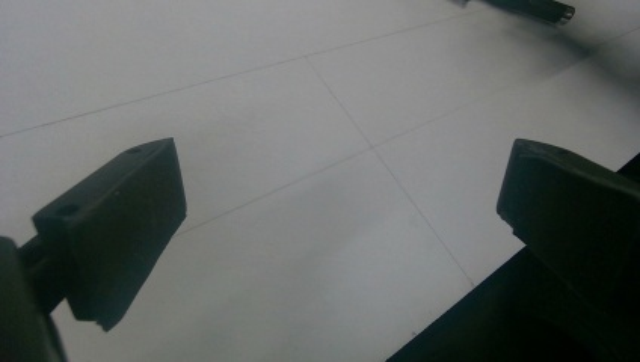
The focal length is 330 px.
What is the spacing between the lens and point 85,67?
0.205 meters

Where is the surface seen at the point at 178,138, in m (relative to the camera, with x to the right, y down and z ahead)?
(-0.084, -0.025, 0.196)

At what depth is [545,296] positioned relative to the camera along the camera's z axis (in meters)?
0.197

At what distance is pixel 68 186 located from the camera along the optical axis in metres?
0.167

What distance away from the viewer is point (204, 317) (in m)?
0.153

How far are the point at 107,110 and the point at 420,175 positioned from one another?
0.201 m

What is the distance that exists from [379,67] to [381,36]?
39 mm

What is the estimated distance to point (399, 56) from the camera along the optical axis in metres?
0.279

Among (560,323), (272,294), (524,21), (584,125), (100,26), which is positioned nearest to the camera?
(272,294)

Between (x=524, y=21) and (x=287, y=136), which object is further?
(x=524, y=21)

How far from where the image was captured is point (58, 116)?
184mm

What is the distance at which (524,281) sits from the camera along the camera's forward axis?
20.1 centimetres

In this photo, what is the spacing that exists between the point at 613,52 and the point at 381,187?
359 mm

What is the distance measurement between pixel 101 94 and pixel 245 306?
6.10 inches

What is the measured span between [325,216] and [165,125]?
0.111 m

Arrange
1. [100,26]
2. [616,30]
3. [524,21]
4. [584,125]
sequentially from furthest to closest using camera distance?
[616,30] → [524,21] → [584,125] → [100,26]

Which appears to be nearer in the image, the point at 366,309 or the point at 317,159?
the point at 366,309

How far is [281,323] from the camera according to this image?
0.159 metres

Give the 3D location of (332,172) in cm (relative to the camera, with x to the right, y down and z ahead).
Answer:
(0.9, -0.5, 20.8)

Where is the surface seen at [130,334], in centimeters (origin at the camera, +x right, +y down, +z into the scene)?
(-8.3, 6.8, 14.3)

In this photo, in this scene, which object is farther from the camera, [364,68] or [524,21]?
[524,21]

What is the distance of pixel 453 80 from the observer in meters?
0.279

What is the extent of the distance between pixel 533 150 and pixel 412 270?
4.90 inches
